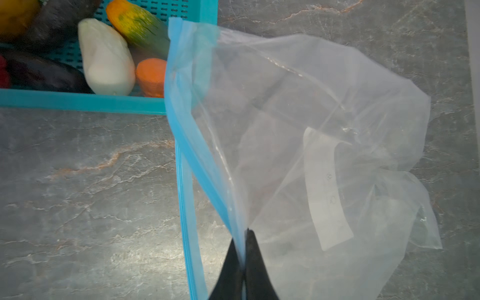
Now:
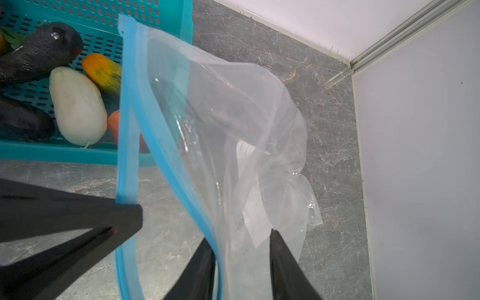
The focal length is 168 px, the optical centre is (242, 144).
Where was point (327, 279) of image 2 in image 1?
[417, 272]
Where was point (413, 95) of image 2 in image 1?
out of view
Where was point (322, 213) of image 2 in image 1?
[410, 186]
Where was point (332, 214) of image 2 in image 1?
[425, 189]
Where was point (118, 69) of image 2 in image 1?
[141, 11]
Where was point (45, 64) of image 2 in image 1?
[71, 16]
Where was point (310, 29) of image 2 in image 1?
out of view
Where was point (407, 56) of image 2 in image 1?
out of view
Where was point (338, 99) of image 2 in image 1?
[437, 24]
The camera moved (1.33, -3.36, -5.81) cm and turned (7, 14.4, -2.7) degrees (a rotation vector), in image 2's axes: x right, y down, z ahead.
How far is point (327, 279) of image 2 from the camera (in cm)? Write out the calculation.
In image 1: (417, 272)
Lens distortion: small, but non-square pixels can throw off triangulation
Depth by eye: about 35.0 cm
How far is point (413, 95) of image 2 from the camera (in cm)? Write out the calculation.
In image 1: out of view, so can't triangulate
Depth by eye: about 42.7 cm
